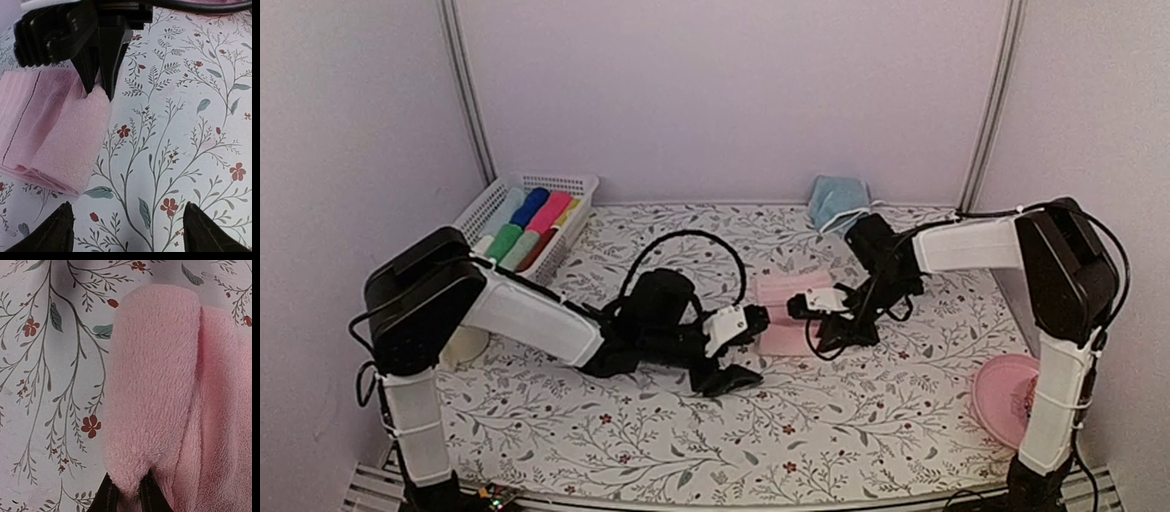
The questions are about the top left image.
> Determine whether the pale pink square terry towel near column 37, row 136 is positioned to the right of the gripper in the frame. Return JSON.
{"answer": false}
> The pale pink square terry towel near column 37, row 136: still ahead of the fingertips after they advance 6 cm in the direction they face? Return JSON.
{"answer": true}
